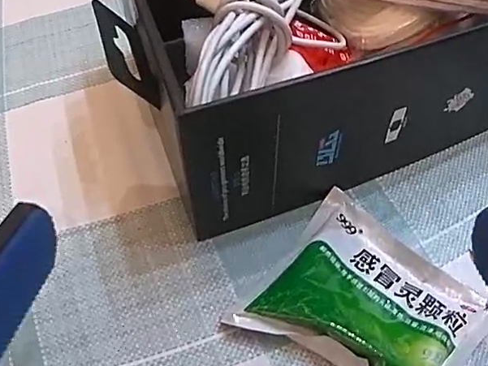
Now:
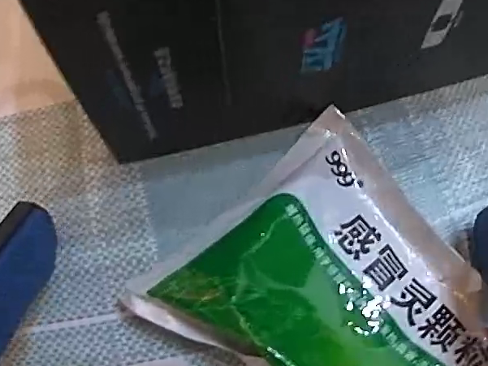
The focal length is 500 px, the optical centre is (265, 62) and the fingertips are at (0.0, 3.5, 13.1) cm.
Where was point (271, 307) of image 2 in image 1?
[325, 302]
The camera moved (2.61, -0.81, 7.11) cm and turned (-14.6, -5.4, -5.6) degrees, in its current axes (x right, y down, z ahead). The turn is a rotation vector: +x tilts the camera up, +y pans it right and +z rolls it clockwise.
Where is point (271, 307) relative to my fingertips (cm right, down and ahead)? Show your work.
Match in image 1: (325, 302)
Lens distortion: too large to triangulate
Estimated depth ≈ 9.2 cm
Right of the camera ≈ 0.1 cm
Down from the camera ≈ 5.0 cm
From the fingertips = (right, down, depth) - fingertips = (0.1, 5.0, 9.2) - (0.0, 3.5, 13.1) = (0.1, 1.5, -3.9) cm
Between the fingers? maybe
